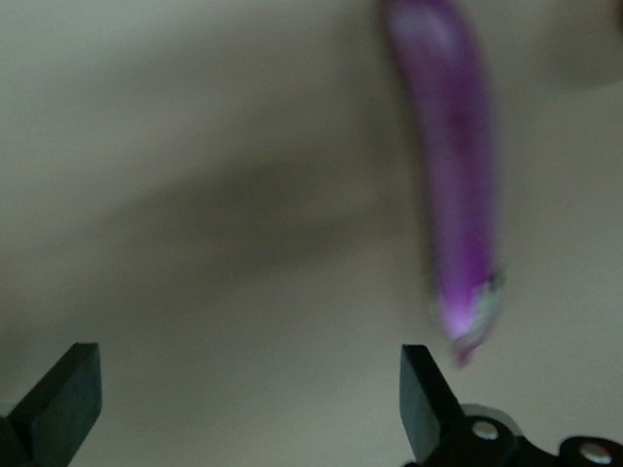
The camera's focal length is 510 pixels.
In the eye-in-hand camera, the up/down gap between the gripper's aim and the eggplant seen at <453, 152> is 5.9 centimetres up.
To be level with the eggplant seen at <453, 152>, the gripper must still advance 10.8 centimetres.
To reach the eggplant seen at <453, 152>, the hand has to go right.
